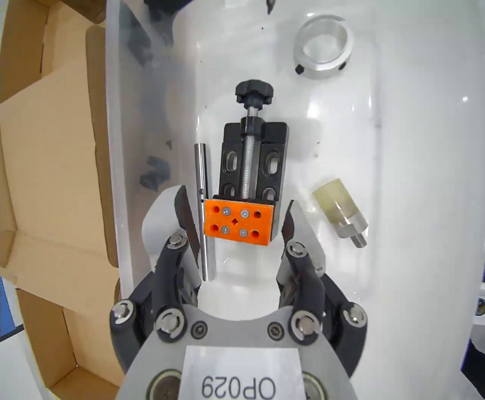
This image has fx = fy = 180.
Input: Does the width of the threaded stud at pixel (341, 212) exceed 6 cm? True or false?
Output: false
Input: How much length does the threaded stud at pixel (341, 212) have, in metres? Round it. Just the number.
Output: 0.06
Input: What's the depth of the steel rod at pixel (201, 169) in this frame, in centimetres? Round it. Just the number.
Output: 19
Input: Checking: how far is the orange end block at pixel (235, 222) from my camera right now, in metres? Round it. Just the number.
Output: 0.15
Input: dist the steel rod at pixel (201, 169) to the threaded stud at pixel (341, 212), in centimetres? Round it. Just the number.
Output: 14
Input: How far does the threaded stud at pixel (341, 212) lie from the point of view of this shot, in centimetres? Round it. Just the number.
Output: 14
